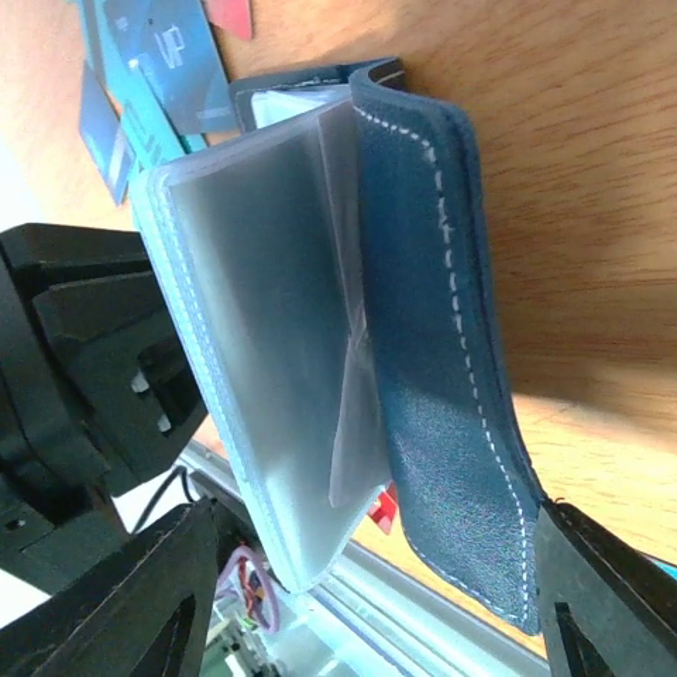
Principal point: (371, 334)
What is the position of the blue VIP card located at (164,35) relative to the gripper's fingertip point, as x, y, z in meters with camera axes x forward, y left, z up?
(0.101, 0.074, 0.140)
